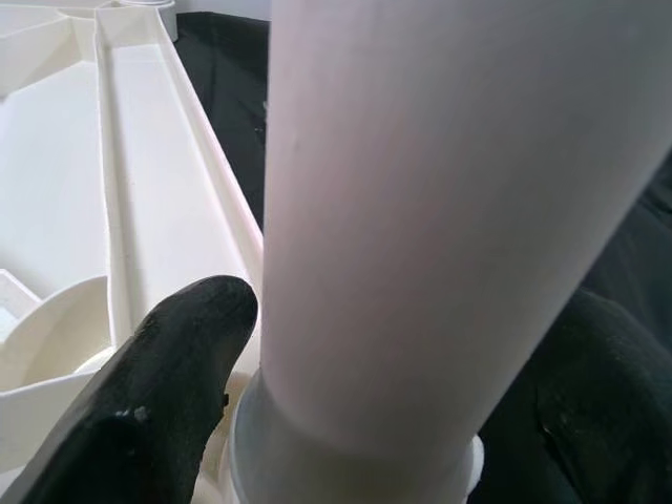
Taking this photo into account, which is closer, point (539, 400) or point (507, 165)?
point (507, 165)

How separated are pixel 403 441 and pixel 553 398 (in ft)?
0.092

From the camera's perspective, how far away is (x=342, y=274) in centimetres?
5.6

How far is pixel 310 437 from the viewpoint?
0.071 meters

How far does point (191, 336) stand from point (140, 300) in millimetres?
77

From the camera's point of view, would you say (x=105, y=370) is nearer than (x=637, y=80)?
No

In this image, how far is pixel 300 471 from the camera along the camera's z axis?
2.94 inches

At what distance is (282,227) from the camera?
58 mm

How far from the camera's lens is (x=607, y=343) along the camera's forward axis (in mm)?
67

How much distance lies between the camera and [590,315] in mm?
71

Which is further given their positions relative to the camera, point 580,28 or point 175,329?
point 175,329

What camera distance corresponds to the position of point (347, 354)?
59mm

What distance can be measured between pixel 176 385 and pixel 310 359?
0.066 ft

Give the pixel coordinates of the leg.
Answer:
(419,189)

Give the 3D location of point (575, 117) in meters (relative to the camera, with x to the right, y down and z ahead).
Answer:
(0.025, -0.013, 0.044)

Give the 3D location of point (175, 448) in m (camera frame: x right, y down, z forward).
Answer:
(-0.023, 0.029, 0.061)

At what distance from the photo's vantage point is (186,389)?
6.4 centimetres
